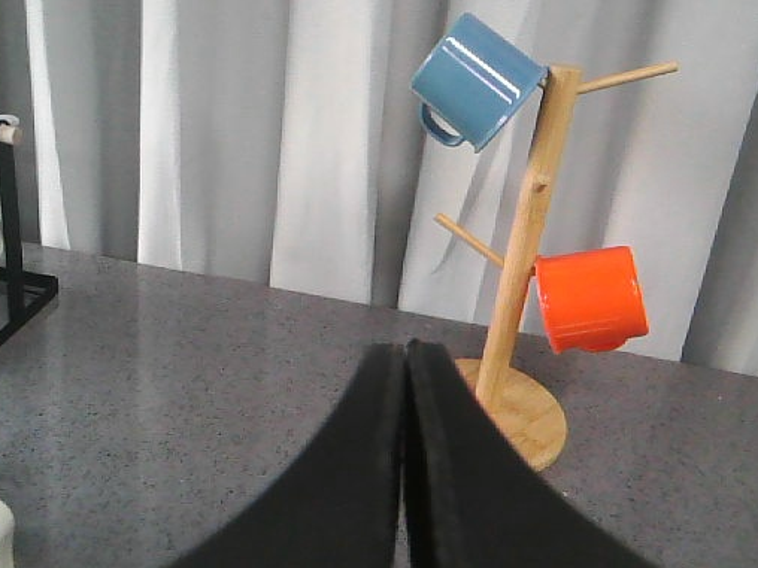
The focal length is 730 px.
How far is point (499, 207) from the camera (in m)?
0.67
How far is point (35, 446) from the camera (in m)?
0.51
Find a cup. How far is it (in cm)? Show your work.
Position in the image: (475, 79)
Edge pixels: (431, 53), (509, 118)
Apparent size = √((509 − 431)² + (118 − 53)²) = 102 px
Physical size ≈ 6.6 cm
Distance from the camera = focal length × physical size / apparent size = 730 × 6.6 / 102 = 47.2 cm
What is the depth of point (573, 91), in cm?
48.3
